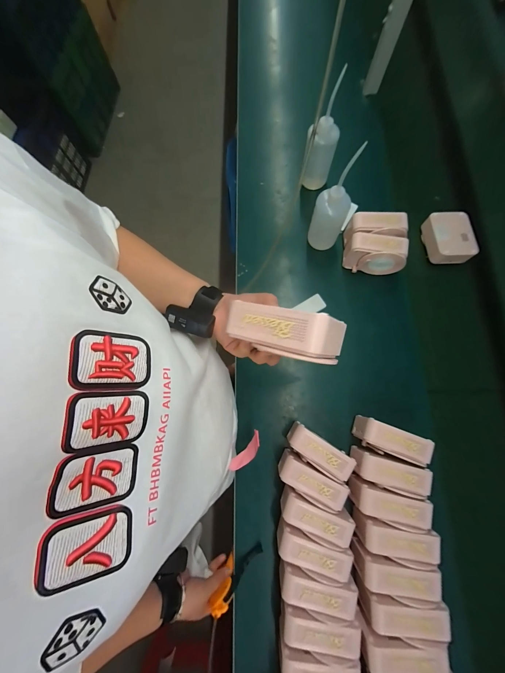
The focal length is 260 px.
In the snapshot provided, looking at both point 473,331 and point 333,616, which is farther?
point 473,331

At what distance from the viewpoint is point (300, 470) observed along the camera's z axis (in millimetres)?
488

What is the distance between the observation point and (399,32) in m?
0.671

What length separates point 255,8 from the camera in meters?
0.925

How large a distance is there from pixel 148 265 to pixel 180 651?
1.574 m

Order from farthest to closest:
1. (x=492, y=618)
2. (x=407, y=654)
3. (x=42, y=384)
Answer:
1. (x=492, y=618)
2. (x=407, y=654)
3. (x=42, y=384)

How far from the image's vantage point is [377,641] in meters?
0.427

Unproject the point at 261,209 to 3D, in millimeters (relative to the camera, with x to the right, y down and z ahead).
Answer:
(25, -359, 739)

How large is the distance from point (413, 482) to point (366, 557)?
0.156m

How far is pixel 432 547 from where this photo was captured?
447mm

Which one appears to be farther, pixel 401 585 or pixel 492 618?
pixel 492 618

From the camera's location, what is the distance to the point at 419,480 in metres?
0.469

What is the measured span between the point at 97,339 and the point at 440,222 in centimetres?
79.4

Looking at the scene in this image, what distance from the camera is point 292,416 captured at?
59.9cm

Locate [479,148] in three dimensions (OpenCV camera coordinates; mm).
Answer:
(786, -653, 904)

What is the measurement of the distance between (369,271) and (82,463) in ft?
2.215

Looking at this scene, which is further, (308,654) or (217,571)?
(217,571)

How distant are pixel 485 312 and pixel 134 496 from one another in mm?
784

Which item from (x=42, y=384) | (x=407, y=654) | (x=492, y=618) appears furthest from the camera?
(x=492, y=618)

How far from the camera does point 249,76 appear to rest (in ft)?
3.100

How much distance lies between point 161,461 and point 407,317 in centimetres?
68.0

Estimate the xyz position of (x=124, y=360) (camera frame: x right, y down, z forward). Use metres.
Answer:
(-0.097, 0.018, 0.197)

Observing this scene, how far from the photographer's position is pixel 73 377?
0.172 metres
